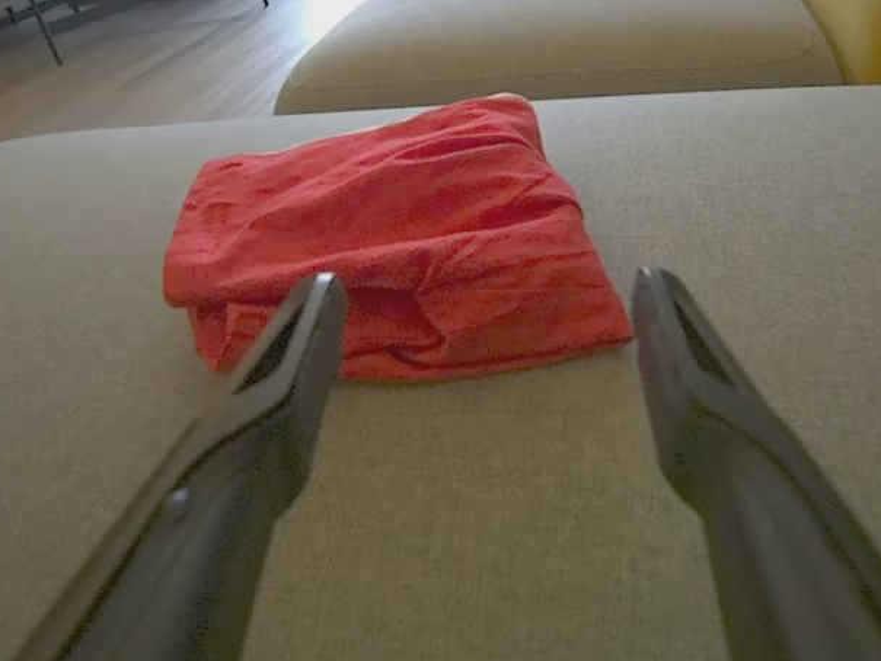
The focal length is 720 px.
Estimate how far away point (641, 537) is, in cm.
20.6
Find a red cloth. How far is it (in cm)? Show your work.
Location: (421, 207)
Opposite edges: (187, 308), (580, 215)
Size in pixels = √((580 - 187)² + (308 - 215)²) = 404 px
Actual size ≈ 15.3 cm
Distance from the camera = focal length × actual size / size in pixels = 720 × 15.3 / 404 = 27.3 cm
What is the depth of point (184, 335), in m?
0.308
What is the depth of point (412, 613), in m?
0.200
